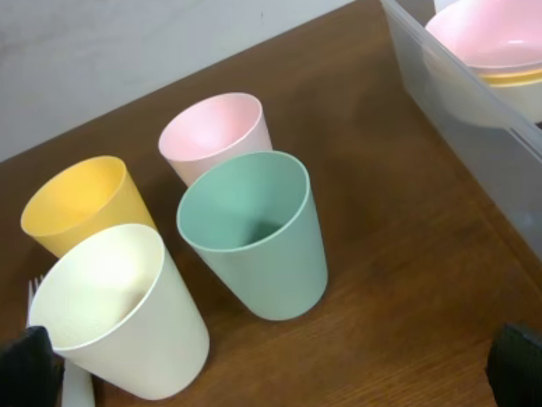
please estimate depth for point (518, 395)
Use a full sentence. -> Looking through the camera, point (518, 395) is about 85 millimetres away.
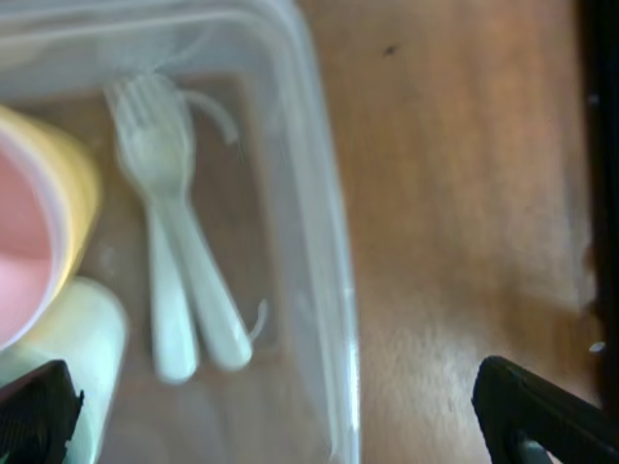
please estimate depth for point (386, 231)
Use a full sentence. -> Looking through the camera, point (386, 231) is about 238 millimetres away.
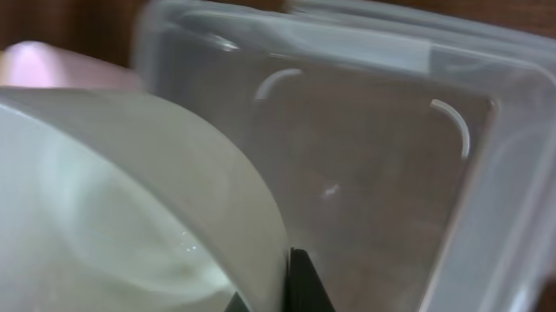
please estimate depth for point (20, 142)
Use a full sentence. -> Looking through the camera, point (20, 142) is about 104 millimetres away.
